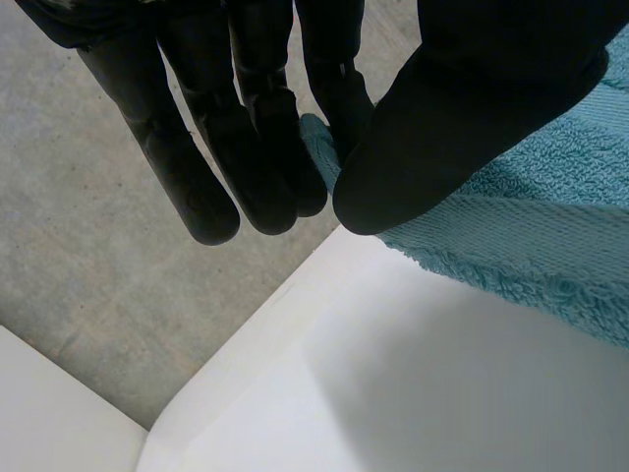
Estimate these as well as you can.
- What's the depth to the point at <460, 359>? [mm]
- I'd estimate 176 mm.
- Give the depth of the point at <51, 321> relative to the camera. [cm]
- It's about 44.1 cm away.
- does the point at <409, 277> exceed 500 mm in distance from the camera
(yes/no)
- No.
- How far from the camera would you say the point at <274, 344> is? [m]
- The camera is 0.358 m from the point at <274, 344>.
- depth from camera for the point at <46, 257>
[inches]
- Depth: 17.0 in.
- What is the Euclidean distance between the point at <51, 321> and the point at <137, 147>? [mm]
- About 224 mm.
